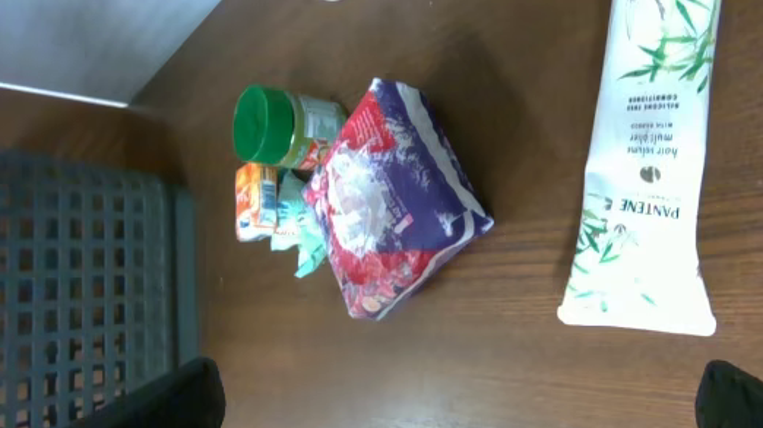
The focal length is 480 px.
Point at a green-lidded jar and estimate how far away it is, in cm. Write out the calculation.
Position in the image: (285, 124)
Opposite edges: (279, 165), (294, 95)
Apparent size = sqrt((294 - 279)^2 + (165 - 95)^2) = 72 px
Actual size ≈ 6.1 cm
Depth = focal length * actual size / apparent size = 480 * 6.1 / 72 = 40.7 cm
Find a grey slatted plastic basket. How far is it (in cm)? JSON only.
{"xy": [94, 228], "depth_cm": 59.6}
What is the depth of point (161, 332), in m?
0.64
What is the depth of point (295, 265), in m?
0.51
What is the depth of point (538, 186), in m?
0.31
